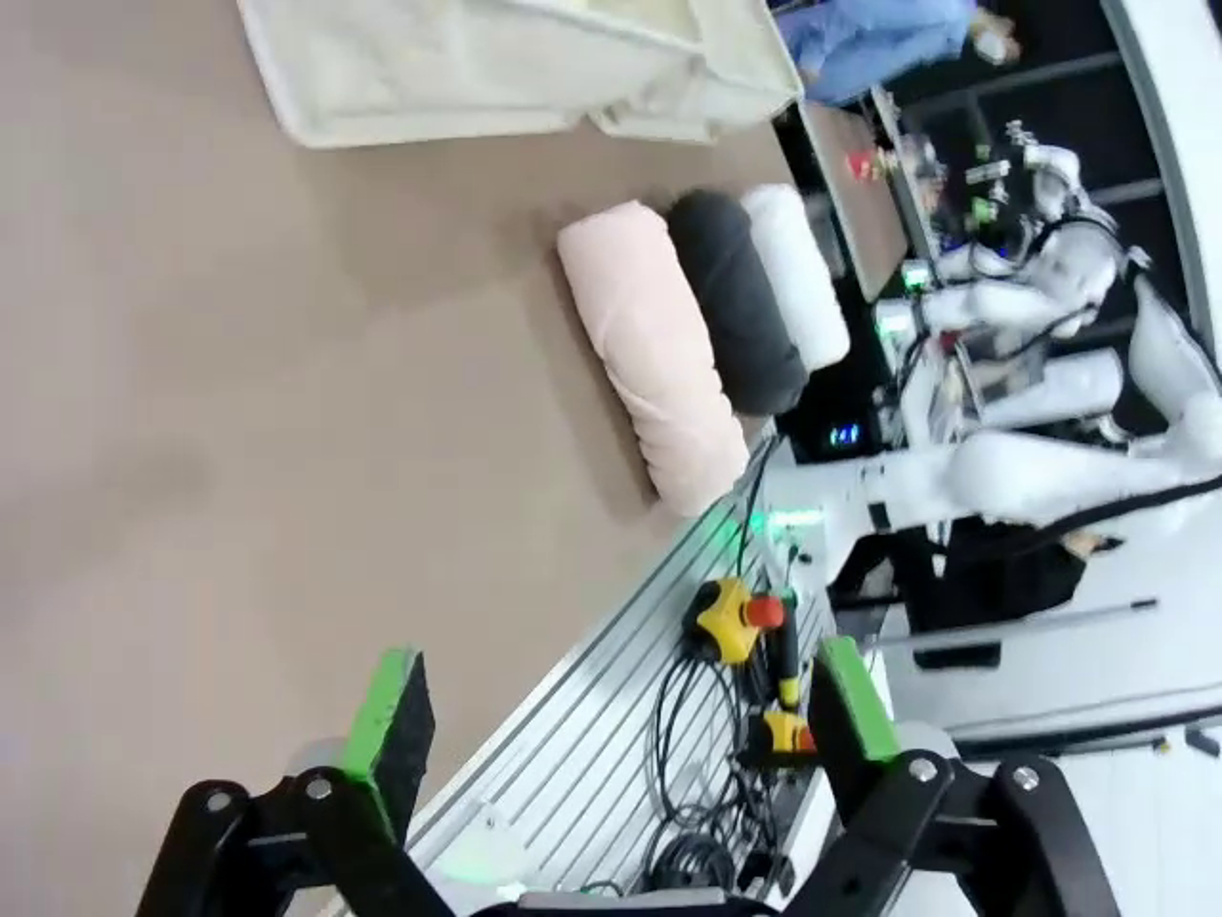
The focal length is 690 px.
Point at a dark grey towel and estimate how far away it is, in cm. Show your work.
Location: (757, 358)
Endpoints: (695, 192), (777, 414)
Size in the image = sqrt((777 - 695)**2 + (414 - 192)**2) = 237 px
Real size ~ 21.3 cm
Depth = focal length * real size / size in the image = 690 * 21.3 / 237 = 62.0 cm
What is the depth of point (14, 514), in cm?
18.0
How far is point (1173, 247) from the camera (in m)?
3.07
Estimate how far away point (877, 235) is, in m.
2.11
